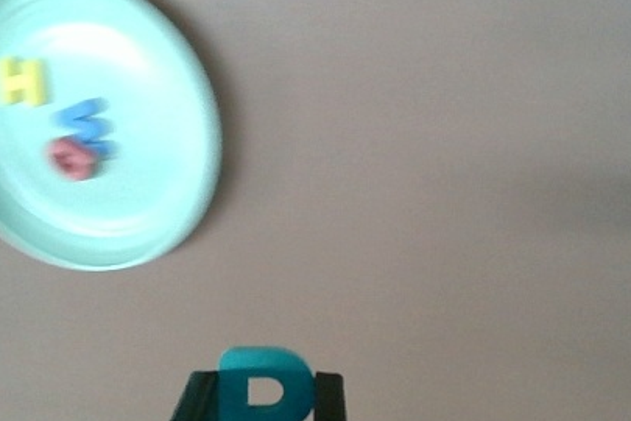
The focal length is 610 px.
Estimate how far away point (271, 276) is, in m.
0.428
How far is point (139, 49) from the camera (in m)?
0.382
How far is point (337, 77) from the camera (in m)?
0.371
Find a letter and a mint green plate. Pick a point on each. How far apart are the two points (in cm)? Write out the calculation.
Letter: at (19, 80), depth ≈ 40.5 cm
Mint green plate: at (98, 42), depth ≈ 38.8 cm
Gap in the image plane ≈ 6.3 cm
Depth gap = 40.5 − 38.8 = 1.7 cm
Distance = √(gap in the image plane² + depth gap²) = √(6.3² + 1.7²) = 6.5 cm
